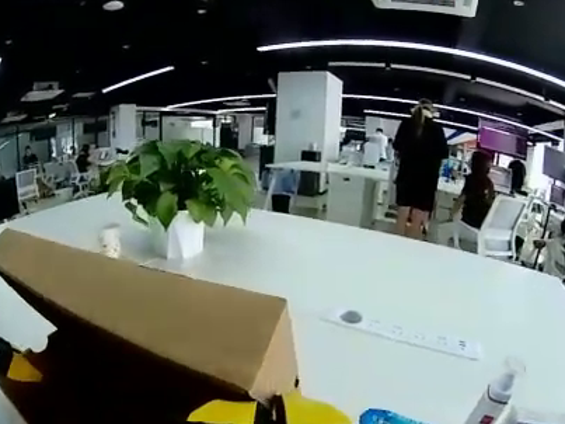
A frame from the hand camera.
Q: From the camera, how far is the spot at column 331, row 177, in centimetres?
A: about 323.2 centimetres
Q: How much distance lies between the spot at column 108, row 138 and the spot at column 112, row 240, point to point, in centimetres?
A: about 609.4 centimetres
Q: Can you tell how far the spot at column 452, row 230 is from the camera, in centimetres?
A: about 255.0 centimetres
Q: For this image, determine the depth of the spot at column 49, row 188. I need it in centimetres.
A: about 376.7 centimetres
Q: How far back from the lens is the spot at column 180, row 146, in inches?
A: about 23.7 inches
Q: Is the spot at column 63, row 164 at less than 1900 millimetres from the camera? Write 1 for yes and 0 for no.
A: 0
